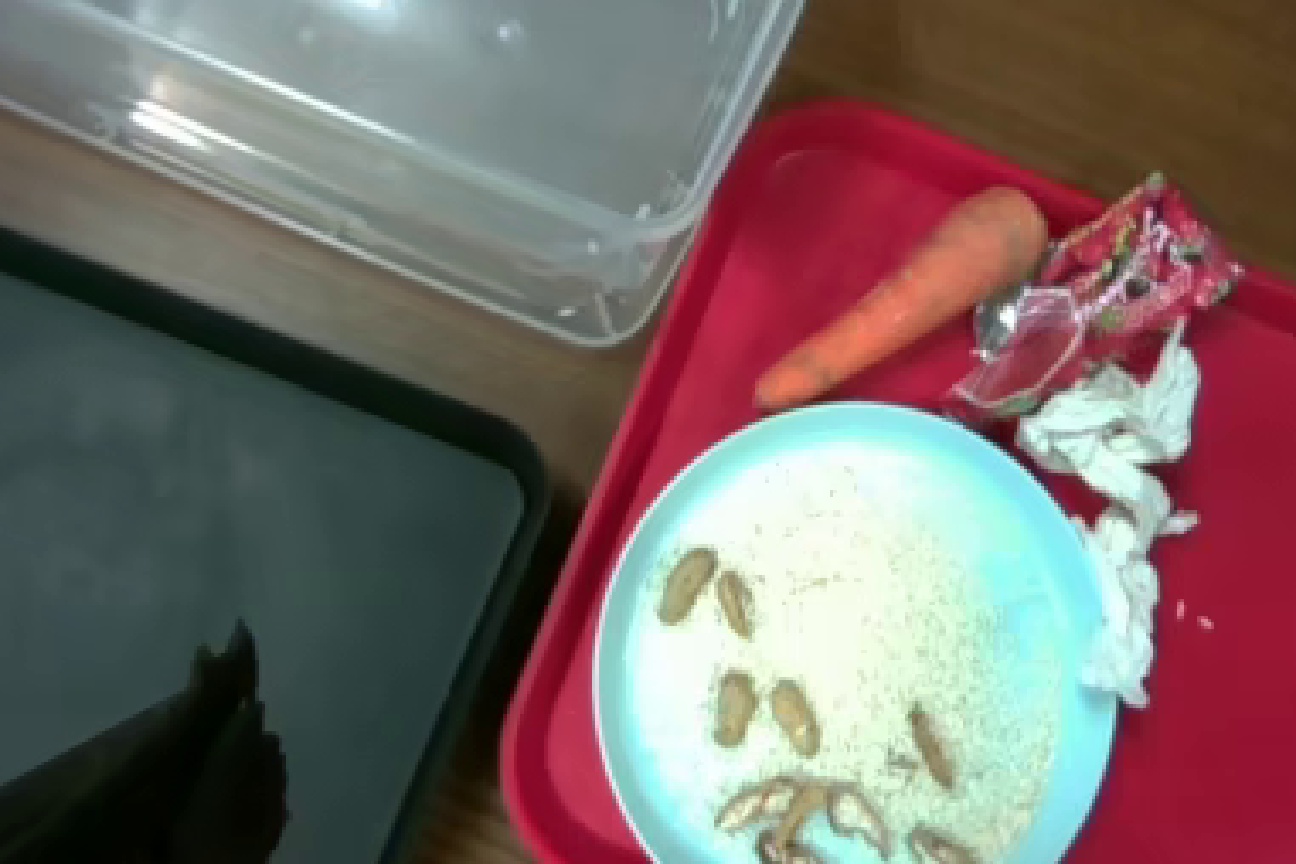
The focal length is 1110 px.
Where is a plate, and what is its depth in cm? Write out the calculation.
Location: (855, 671)
Edge pixels: (593, 680), (1097, 680)
Apparent span = 1097 − 593 = 504 px
Physical span ≈ 17.7 cm
Depth = focal length × physical span / apparent span = 1110 × 17.7 / 504 = 39.0 cm
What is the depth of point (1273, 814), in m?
0.415
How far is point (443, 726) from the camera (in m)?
0.355
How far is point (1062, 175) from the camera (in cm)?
46.7
